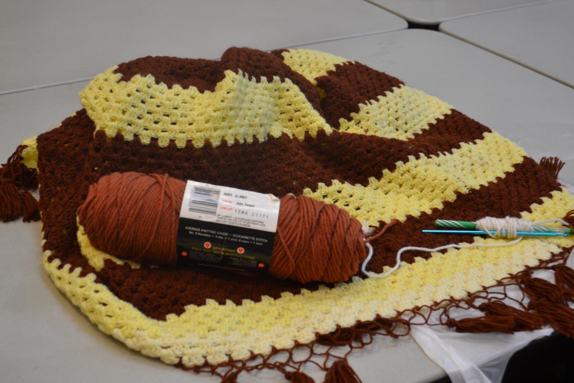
What's the depth to the rust colored yarn at (x=155, y=224) in cm? Round it.
=> about 54 centimeters
How far off is the white yarn strand at (x=483, y=225) from whoever took this picture in cm? Round it.
=> about 62 centimeters
Let me know the depth of the teal crochet hook shaft at (x=494, y=232). Give it in cm. Round it.
=> about 61 centimeters
In three-dimensional space, how far apart are the teal crochet hook shaft at (x=494, y=232) and the white yarn strand at (x=483, y=225) in cm? Round it.
=> about 1 centimeter
What distance separates the brown yarn tassel at (x=483, y=324) from the camera in cm? Round it.
=> about 54 centimeters
